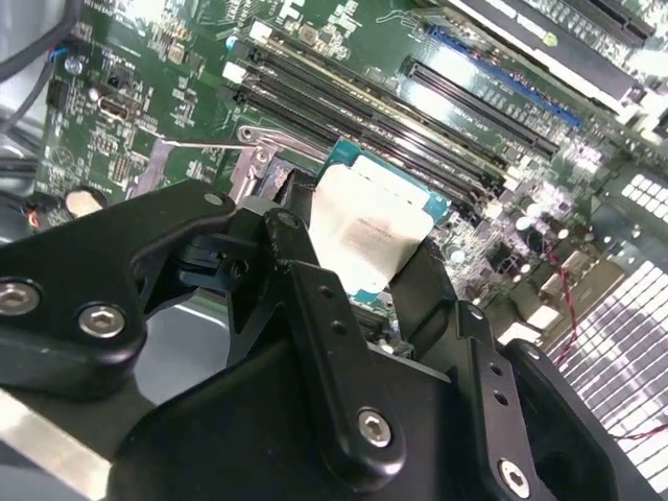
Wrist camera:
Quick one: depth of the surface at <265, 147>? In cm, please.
In this image, the depth of the surface at <265, 147> is roughly 21.8 centimetres.
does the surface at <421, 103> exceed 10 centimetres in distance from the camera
Yes.
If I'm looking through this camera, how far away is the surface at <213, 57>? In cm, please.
The scene depth at the surface at <213, 57> is 19.9 centimetres.
